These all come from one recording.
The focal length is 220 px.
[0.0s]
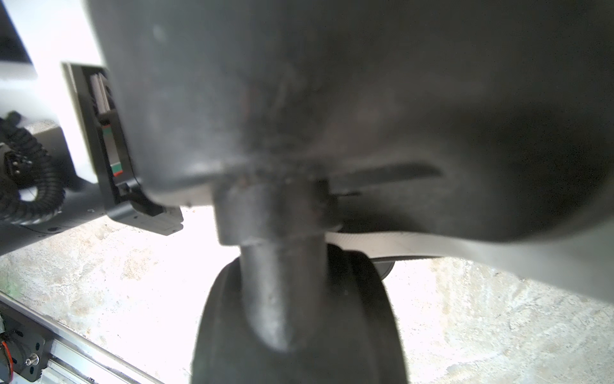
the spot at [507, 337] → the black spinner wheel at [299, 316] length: 291 mm.
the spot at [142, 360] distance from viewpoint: 288 mm.
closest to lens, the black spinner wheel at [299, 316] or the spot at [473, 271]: The black spinner wheel at [299, 316].
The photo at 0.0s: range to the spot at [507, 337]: 213 mm.
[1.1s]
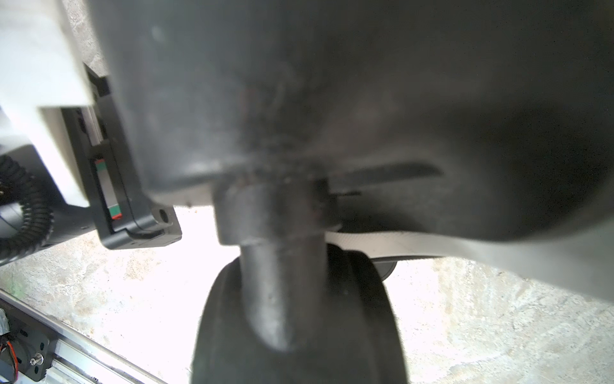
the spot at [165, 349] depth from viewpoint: 283 mm.
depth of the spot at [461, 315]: 218 mm.
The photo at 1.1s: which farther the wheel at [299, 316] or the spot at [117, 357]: The spot at [117, 357].
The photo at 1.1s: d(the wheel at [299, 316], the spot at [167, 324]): 320 mm.
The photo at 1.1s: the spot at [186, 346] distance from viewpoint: 277 mm.
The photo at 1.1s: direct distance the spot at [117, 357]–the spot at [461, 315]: 433 mm.
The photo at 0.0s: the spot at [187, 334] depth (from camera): 274 mm.
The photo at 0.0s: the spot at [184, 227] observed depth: 270 mm.
